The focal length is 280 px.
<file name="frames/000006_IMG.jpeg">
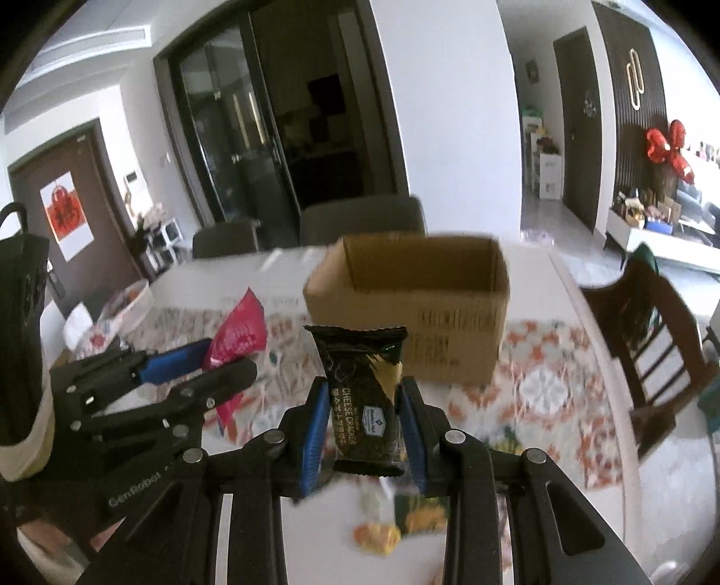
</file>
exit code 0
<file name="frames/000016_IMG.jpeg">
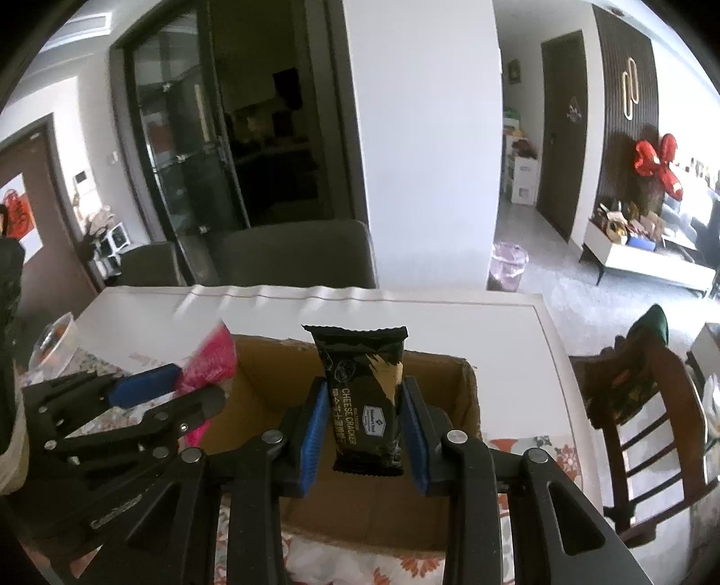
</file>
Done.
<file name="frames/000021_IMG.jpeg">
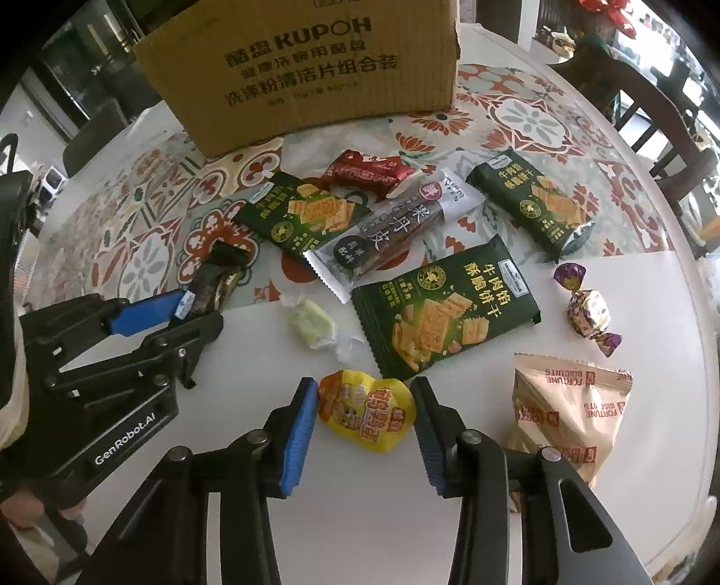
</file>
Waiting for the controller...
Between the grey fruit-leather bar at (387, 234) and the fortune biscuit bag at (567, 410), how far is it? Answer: Approx. 5 inches
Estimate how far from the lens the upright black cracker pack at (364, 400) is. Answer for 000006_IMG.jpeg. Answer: Approx. 4 inches
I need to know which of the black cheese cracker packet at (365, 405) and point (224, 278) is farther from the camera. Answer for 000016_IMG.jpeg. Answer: Point (224, 278)
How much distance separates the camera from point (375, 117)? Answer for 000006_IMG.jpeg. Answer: Approx. 48 inches
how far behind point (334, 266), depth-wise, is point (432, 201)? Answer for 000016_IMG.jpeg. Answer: Approx. 22 inches
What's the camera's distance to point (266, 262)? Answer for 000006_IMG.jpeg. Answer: Approx. 31 inches
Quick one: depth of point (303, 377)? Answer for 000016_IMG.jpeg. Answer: Approx. 10 inches
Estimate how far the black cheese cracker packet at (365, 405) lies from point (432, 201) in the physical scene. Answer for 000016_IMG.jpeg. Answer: Approx. 46 inches
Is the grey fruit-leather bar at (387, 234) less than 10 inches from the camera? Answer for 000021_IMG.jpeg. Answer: Yes
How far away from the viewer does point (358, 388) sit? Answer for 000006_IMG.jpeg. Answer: Approx. 4 inches
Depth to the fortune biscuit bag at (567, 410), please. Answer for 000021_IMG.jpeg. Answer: Approx. 3 inches
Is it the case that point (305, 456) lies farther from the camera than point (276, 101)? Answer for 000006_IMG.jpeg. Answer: No
